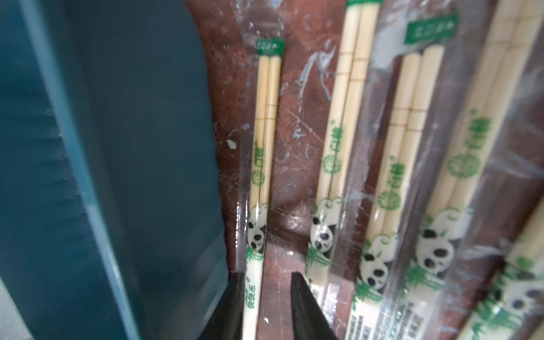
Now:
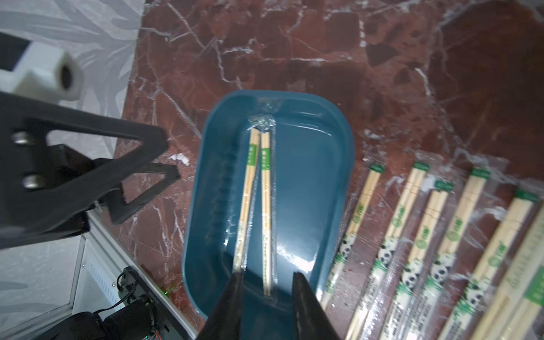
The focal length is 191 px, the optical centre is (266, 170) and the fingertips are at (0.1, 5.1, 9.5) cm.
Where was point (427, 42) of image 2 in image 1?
out of view
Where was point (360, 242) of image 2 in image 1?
[279, 218]
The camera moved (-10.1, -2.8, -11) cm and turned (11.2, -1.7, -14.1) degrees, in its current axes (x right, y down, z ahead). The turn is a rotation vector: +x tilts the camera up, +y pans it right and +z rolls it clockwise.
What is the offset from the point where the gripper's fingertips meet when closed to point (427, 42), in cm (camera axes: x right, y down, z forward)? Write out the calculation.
Match in image 1: out of view, so can't triangulate
Depth by eye: about 18.2 cm
Right of the camera: about 15.4 cm
Down from the camera: about -11.5 cm
Offset = (right, down, depth) - fingertips = (15.4, -11.5, 18.2) - (0.1, 5.1, 9.5) = (15.3, -16.6, 8.7) cm
Would closing now pinch that exact spot? no
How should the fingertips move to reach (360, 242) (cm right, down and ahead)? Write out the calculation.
Match in image 1: (279, 218)
Lens distortion: small
With the camera's turn undone = (279, 218) rotated by (-11.2, 1.7, 14.1) degrees = (268, 263)
Disparity in x = 268 - 360 = -92 px
Pixels from centre = 268 - 266 = 2 px
Depth = (focal length * move right - pixels from centre * move ahead) / disparity = (191 * (-10.1) - 2 * (-11)) / (-92) = (-1929.1 - (-22)) / (-92) = -1907.1 / (-92) = 20.7 cm
Right of the camera: about 10.3 cm
Down from the camera: about 7.3 cm
Offset = (right, down, depth) - fingertips = (10.3, 7.3, 20.7) - (0.1, 5.1, 9.5) = (10.2, 2.2, 11.2) cm
Would closing now pinch that exact spot? no
